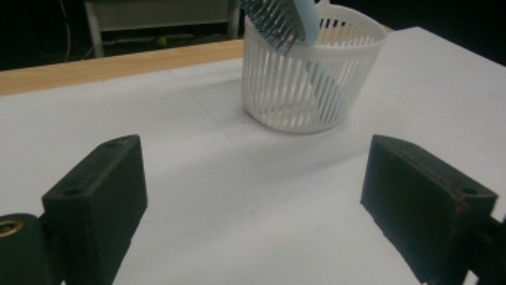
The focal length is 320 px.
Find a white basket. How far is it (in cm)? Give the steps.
Position in the image: (299, 87)
Opposite edges: (244, 62), (369, 70)
Apparent size = √((369 - 244)² + (70 - 62)²) = 125 px
True size ≈ 11.9 cm
Distance = focal length × true size / apparent size = 320 × 11.9 / 125 = 30.5 cm
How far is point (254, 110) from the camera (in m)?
0.328
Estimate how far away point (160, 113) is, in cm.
33.0
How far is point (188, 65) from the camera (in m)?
0.454
